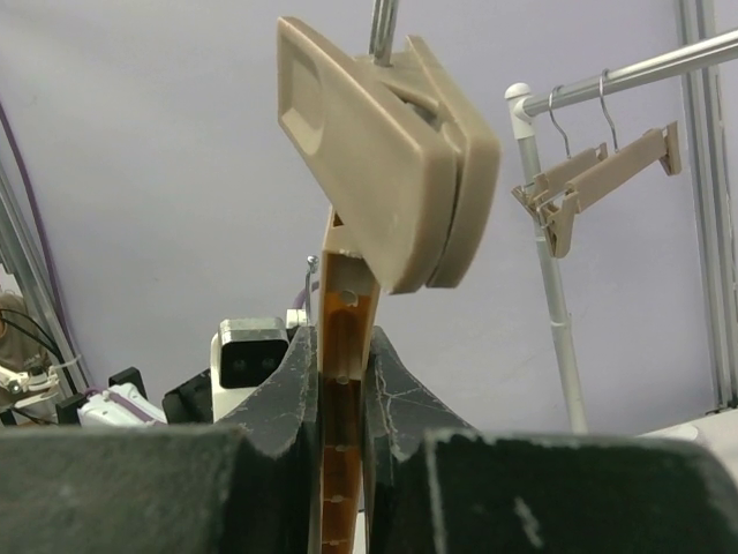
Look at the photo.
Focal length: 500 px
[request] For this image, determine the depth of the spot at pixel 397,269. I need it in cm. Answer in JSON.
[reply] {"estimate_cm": 7.6}
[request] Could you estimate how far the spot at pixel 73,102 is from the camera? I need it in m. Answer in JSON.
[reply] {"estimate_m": 0.691}
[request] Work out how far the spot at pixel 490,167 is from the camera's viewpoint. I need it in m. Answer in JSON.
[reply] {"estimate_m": 0.070}
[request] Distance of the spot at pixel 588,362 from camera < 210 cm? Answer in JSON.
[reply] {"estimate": true}
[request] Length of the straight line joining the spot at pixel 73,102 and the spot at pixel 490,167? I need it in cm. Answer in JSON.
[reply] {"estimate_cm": 79.7}
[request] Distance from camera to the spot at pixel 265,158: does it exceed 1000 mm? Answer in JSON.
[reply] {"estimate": false}
